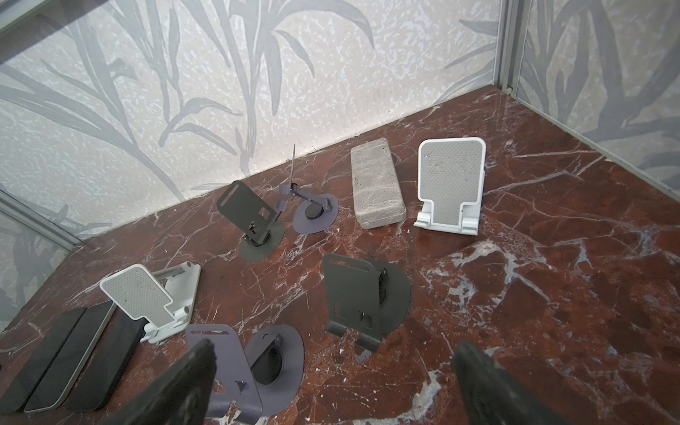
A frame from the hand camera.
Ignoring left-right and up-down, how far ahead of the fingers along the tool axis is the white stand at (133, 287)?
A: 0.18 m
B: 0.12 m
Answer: A: 0.18 m
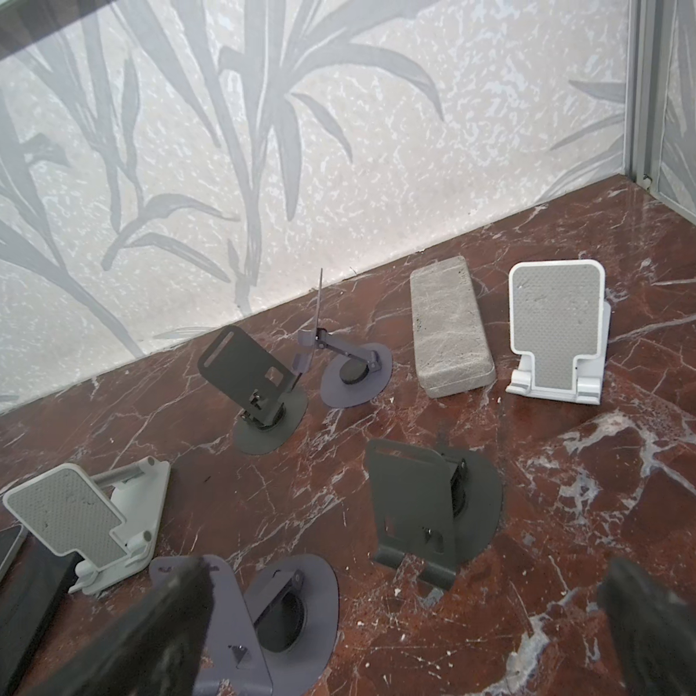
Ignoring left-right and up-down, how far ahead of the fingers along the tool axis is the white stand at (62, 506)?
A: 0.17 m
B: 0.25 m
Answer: A: 0.17 m
